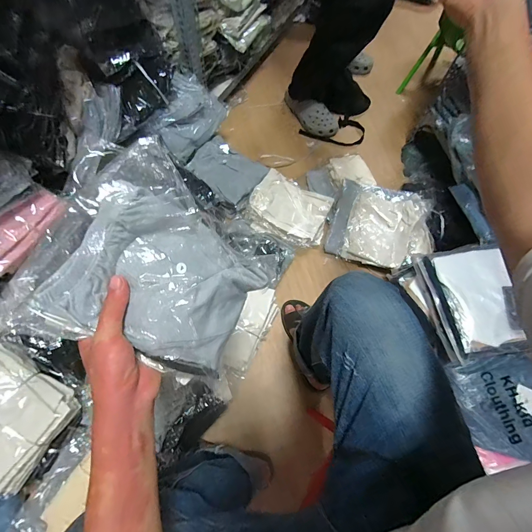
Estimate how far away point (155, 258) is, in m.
0.32
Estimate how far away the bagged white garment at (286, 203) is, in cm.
99.6
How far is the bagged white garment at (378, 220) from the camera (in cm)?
97.9
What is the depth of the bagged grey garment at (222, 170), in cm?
100.0
